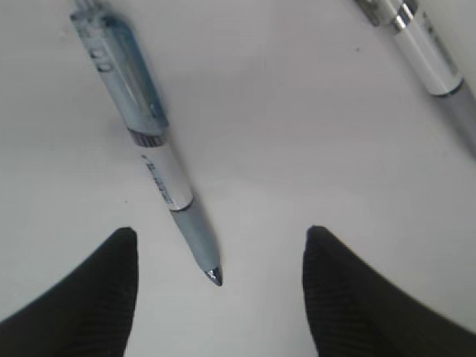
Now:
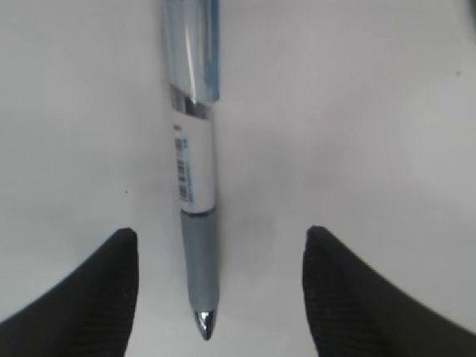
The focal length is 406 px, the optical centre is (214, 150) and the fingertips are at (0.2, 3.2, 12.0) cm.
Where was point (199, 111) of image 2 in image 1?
[155, 140]
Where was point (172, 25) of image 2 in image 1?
[112, 88]
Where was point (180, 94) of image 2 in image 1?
[137, 134]
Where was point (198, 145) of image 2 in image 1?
[163, 164]
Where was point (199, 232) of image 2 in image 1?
[188, 220]
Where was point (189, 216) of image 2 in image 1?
[176, 212]
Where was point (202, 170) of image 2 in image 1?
[173, 180]
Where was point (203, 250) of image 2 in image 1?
[195, 231]
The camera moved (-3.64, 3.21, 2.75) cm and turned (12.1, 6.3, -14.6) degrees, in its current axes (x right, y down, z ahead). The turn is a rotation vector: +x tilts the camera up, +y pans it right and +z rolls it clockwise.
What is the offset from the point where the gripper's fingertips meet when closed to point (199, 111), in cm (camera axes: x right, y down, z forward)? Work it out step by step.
Same point in image 1: (155, 140)
Lens distortion: small
With the camera's turn undone = (155, 140) rotated by (-12.1, -6.3, 14.6) degrees = (101, 205)
Disparity in x = 101 - 199 = -98 px
Pixels from centre = 101 - 214 = -113 px
Depth = (focal length * move right - pixels from centre * move ahead) / disparity = (406 * (-3.64) - (-113) * 2.75) / (-98) = (-1477.84 - (-310.75)) / (-98) = -1167.09 / (-98) = 11.9 cm
Right of the camera = (x - centre x) * depth / focal length = (199 - 214) * 11.9 / 406 = -0.4 cm
Down from the camera = (y - centre y) * depth / focal length = (111 - 150) * 11.9 / 406 = -1.1 cm
Offset = (right, down, depth) - fingertips = (-0.4, -1.1, 11.9) - (0.2, 3.2, 12.0) = (-0.6, -4.3, -0.1) cm
If I closed now, would that point be between the fingertips? no
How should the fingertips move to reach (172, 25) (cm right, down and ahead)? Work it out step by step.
Same point in image 1: (112, 88)
Lens distortion: small
With the camera's turn undone = (112, 88) rotated by (-12.1, -6.3, 14.6) degrees = (74, 143)
Disparity in y = 143 - 25 = 118 px
Pixels from centre = 143 - 150 = -7 px
Depth = (focal length * move down - pixels from centre * move ahead) / disparity = (406 * 3.21 - (-7) * 2.75) / 118 = (1303.26 - (-19.25)) / 118 = 1322.51 / 118 = 11.2 cm
Right of the camera = (x - centre x) * depth / focal length = (172 - 214) * 11.2 / 406 = -1.2 cm
Down from the camera = (y - centre y) * depth / focal length = (25 - 150) * 11.2 / 406 = -3.4 cm
Offset = (right, down, depth) - fingertips = (-1.2, -3.4, 11.2) - (0.2, 3.2, 12.0) = (-1.4, -6.6, -0.8) cm
If I closed now, would that point be between the fingertips? no
